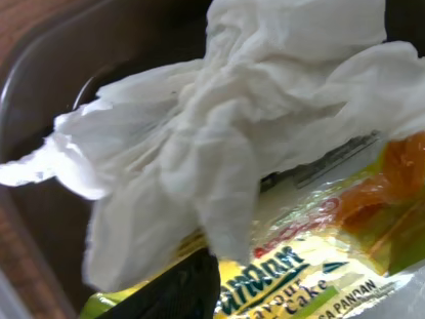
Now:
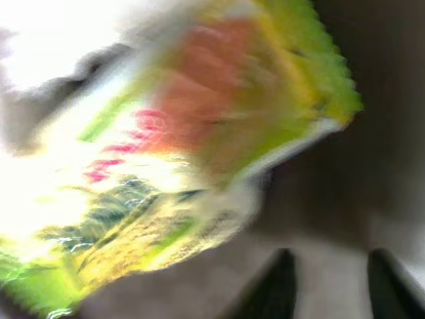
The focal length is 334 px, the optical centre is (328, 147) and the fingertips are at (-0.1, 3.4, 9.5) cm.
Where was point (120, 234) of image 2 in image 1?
[264, 300]
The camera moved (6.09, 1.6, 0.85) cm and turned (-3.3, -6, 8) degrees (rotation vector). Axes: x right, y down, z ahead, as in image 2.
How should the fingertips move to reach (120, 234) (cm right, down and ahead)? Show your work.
In image 1: (264, 300)
Lens distortion: small
With the camera's turn undone = (264, 300) rotated by (3.3, 6, -8) degrees = (320, 281)
Shift in x = 320 - 120 = 200 px
Pixels from centre = 320 - 328 = -8 px
Depth = (focal length · move right - pixels from centre · move ahead) / shift = (334 · 6.09 - (-8) · 0.85) / 200 = (2034.06 - (-6.8)) / 200 = 2040.86 / 200 = 10.2 cm
Right of the camera = (x - centre x) · depth / focal length = (120 - 328) · 10.2 / 334 = -6.4 cm
Down from the camera = (y - centre y) · depth / focal length = (234 - 147) · 10.2 / 334 = 2.7 cm
From the fingertips = (right, down, depth) - fingertips = (-6.4, 2.7, 10.2) - (-0.1, 3.4, 9.5) = (-6.3, -0.7, 0.7) cm
Would closing now pinch that exact spot? no
